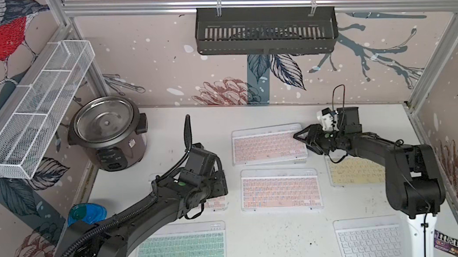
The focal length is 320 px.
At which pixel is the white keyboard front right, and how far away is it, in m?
(367, 244), 0.883 m
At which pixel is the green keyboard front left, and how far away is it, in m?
(184, 249), 0.879 m
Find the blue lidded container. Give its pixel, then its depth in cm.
(90, 212), 84.8 cm
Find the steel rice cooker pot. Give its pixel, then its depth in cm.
(113, 136), 91.7 cm
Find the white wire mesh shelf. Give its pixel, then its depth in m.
(15, 152), 0.709 m
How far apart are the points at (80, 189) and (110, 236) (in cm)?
69.0
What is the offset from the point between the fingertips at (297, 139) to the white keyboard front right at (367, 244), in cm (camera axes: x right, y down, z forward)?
16.3, 28.8, -19.4
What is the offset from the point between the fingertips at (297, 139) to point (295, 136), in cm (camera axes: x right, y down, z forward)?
-1.0, -0.9, -2.8
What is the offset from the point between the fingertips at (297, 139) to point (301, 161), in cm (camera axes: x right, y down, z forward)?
1.2, 7.4, -1.4
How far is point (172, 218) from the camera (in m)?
0.612
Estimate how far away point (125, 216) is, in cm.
52.0
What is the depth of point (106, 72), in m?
1.153
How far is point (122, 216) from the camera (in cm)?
52.3
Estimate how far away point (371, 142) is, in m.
0.774
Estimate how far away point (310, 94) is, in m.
1.230
